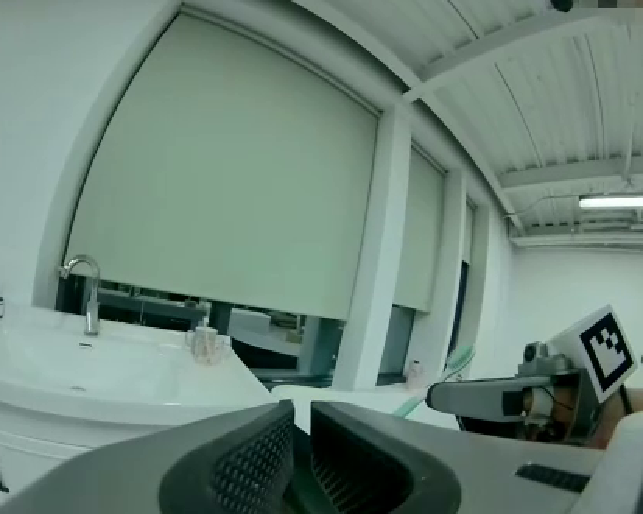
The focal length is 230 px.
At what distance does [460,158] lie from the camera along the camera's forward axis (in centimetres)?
226.1

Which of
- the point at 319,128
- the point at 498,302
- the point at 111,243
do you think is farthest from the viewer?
the point at 498,302

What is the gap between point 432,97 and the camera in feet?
5.58

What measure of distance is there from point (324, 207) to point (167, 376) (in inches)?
48.16

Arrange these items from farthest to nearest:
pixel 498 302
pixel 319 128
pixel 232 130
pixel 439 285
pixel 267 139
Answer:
pixel 498 302 → pixel 439 285 → pixel 319 128 → pixel 267 139 → pixel 232 130

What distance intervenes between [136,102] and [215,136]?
1.437ft

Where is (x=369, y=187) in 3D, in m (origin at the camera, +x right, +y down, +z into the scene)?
(0.351, -0.507, 1.707)

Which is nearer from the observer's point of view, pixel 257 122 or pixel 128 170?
pixel 128 170

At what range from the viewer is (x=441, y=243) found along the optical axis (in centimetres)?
225.6

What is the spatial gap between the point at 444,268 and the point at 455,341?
1104 millimetres

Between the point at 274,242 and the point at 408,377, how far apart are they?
5.584 feet

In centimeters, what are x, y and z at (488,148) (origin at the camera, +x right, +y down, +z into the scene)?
(181.9, -122.9, 226.8)

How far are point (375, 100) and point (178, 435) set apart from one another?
7.163ft

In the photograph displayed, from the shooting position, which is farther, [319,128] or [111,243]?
[319,128]

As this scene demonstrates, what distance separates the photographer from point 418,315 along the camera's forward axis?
2.21 m

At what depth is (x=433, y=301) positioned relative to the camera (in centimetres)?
214.2

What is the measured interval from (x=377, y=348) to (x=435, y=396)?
1378mm

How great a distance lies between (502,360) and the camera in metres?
3.10

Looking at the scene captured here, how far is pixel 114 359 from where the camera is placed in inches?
18.07

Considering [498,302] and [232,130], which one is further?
[498,302]

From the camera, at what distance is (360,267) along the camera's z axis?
1583 mm

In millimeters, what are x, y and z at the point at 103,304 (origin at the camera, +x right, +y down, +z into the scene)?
(-1407, 260, 1136)

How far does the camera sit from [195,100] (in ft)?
3.37
